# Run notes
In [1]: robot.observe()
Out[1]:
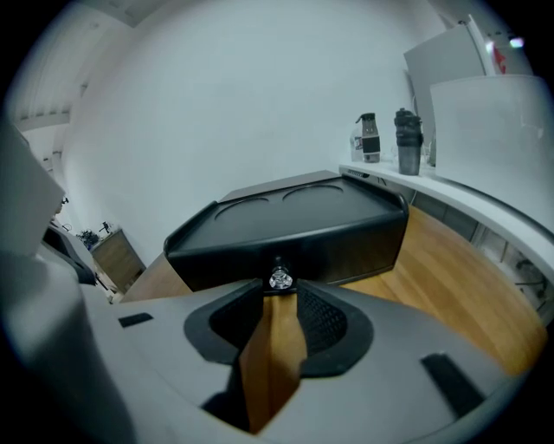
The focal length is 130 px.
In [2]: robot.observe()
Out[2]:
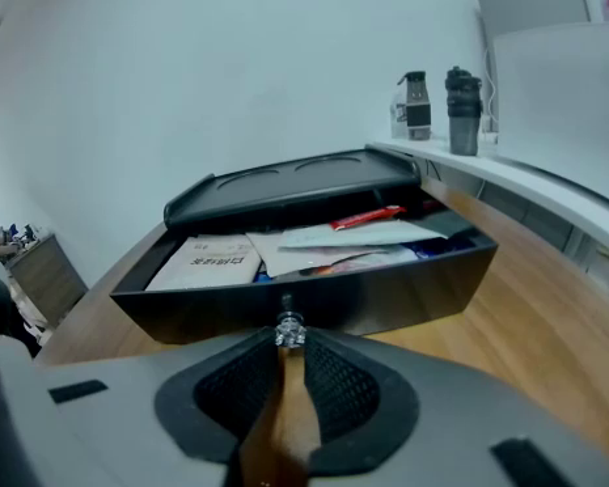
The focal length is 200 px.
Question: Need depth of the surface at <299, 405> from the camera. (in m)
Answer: 0.091

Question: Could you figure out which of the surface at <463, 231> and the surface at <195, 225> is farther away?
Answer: surface at <195, 225>

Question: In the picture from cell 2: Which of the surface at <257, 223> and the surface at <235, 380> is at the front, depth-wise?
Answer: surface at <235, 380>

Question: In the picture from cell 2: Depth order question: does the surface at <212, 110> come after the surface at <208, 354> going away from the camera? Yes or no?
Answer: Yes.

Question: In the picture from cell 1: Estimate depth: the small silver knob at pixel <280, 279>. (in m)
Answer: 0.111

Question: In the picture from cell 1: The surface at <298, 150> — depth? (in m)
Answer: 0.684

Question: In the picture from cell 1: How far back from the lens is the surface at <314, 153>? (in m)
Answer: 0.687

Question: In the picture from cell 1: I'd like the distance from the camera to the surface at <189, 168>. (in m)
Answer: 0.721

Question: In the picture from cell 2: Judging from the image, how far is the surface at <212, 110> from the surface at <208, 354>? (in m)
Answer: 0.884

